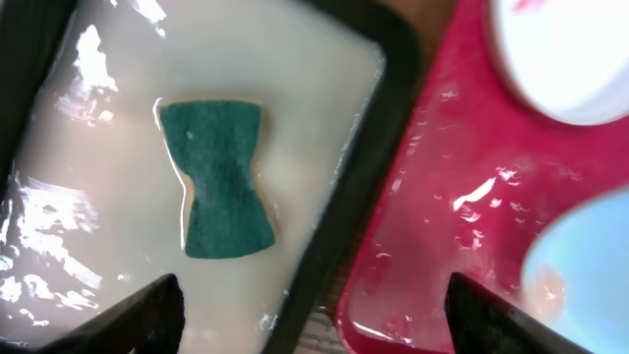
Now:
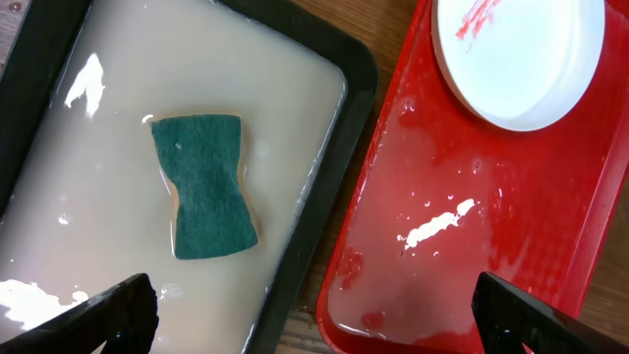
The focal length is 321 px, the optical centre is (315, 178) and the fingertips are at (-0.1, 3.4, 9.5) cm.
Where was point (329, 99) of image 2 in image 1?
[363, 83]
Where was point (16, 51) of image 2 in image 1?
out of view
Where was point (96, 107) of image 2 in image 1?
[101, 87]
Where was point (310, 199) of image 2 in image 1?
[335, 196]
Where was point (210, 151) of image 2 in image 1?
[224, 143]
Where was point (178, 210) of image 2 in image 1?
[192, 204]
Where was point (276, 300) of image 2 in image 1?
[295, 303]
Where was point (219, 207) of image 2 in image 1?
[233, 204]
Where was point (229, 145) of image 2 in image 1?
[245, 136]
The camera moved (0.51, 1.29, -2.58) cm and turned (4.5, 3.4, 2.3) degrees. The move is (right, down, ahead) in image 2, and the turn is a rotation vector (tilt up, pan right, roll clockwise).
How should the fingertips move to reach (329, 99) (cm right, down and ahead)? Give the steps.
Match in image 1: (363, 83)
Lens distortion: small, but the point shifts too little to triangulate reliably
Depth ≈ 24.3 cm
Right of the camera = (x - centre x) · depth / focal length = (329 - 315) · 24.3 / 321 = 1.1 cm
Down from the camera = (y - centre y) · depth / focal length = (99 - 178) · 24.3 / 321 = -6.0 cm
From the fingertips = (right, down, depth) - fingertips = (1.1, -6.0, 24.3) - (-0.1, 3.4, 9.5) = (1.2, -9.4, 14.8) cm
Between the fingers? no
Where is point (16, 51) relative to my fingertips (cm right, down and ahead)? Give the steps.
Match in image 1: out of view, so can't triangulate
Depth ≈ 16.0 cm
Right of the camera ≈ -15.1 cm
Down from the camera ≈ -6.4 cm
From the fingertips = (right, down, depth) - fingertips = (-15.1, -6.4, 16.0) - (-0.1, 3.4, 9.5) = (-15.0, -9.8, 6.5) cm
Between the fingers? no
